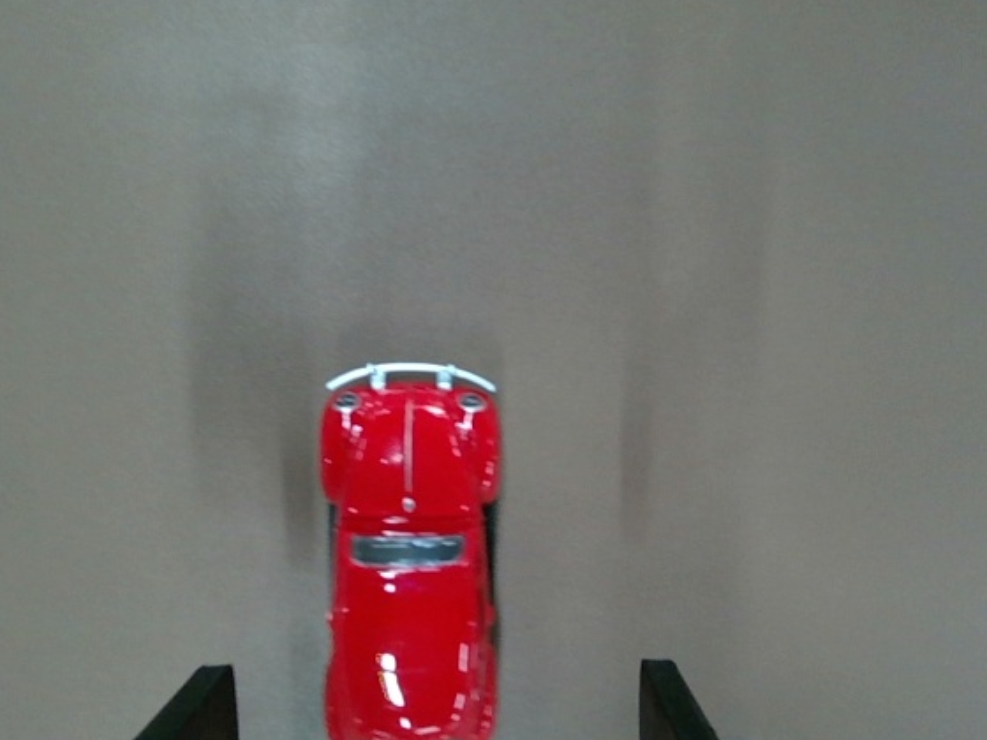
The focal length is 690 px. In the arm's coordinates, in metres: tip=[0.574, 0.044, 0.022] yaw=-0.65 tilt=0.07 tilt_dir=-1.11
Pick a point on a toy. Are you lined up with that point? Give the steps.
Toy: pixel (411, 587)
Where the gripper would land: (441, 674)
Offset right in the picture: about -0.007 m
Offset up in the picture: about 0.022 m
Picture right, in the arm's axes = (cos(yaw), sin(yaw)) = (cos(-0.65), sin(-0.65)) = (0.796, -0.605)
Picture up, in the arm's axes = (-sin(yaw), cos(yaw)) = (0.605, 0.796)
Move = offset right * picture right + offset up * picture up = -0.007 * (0.796, -0.605) + 0.022 * (0.605, 0.796) = (0.008, 0.022) m
Goal = tip + move = (0.574, 0.044) + (0.008, 0.022) = (0.582, 0.066) m
Length of the move = sqrt(0.008^2 + 0.022^2) = 0.023 m
Lined up (within 0.02 m)? 0.023 >= 0.02, so no
